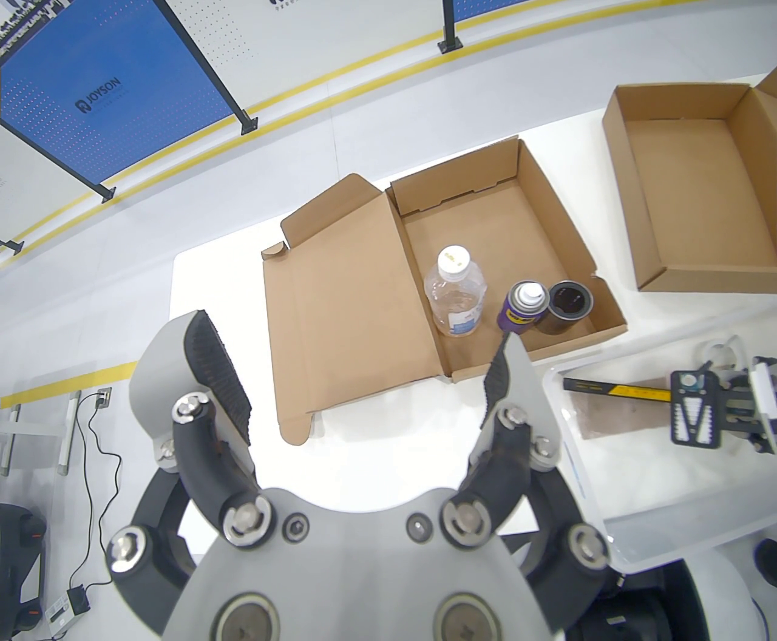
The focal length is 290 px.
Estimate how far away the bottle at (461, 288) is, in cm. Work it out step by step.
Actual size ≈ 6.3 cm
Opposite edges: (428, 299), (485, 281)
Size in pixels = √((485 - 428)² + (299 - 281)²) = 60 px
Distance from the camera = focal length · actual size / size in pixels = 290 · 6.3 / 60 = 30.4 cm
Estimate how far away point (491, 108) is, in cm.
153.2
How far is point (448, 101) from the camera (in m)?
1.633
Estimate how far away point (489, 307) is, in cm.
43.2
